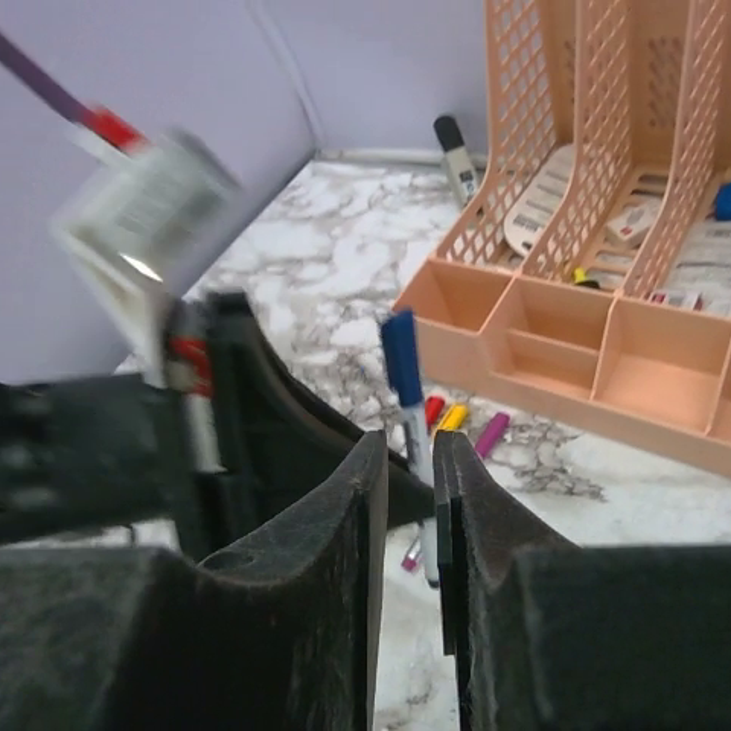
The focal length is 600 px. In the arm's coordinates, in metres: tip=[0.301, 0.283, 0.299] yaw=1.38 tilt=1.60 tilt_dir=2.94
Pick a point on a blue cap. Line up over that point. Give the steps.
Blue cap: pixel (398, 334)
Where the gripper would land: (556, 701)
Gap right in the picture ≈ -0.020 m
Gap up in the picture ≈ 0.081 m
Picture right, in the arm's axes = (cos(yaw), sin(yaw)) = (cos(1.38), sin(1.38)) = (0.190, 0.982)
Picture up, in the arm's axes = (-sin(yaw), cos(yaw)) = (-0.982, 0.190)
Move = gap right × picture right + gap up × picture up = -0.020 × (0.190, 0.982) + 0.081 × (-0.982, 0.190) = (-0.083, -0.004) m
Goal = tip + move = (0.301, 0.283) + (-0.083, -0.004) = (0.218, 0.279) m
Length of the move = √((-0.083)² + (-0.004)²) = 0.083 m
Lined up before the move (within 0.02 m)? 0.083 ≥ 0.02, so no
